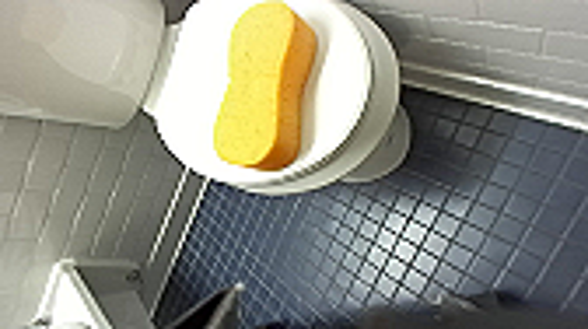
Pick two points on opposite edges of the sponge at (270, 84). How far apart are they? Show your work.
True size ≈ 10.5 cm
Endpoints: (229, 78), (302, 90)
Size in the image = √((302 − 229)² + (90 − 78)²) = 74 px
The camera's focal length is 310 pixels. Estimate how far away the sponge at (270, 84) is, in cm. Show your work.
Distance = focal length × true size / size in the image = 310 × 10.5 / 74 = 44.0 cm
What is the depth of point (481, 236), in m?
0.666
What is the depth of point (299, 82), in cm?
42.8
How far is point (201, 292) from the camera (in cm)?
117.6
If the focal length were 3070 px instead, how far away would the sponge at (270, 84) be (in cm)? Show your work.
Distance = focal length × true size / size in the image = 3070 × 10.5 / 74 = 435.6 cm
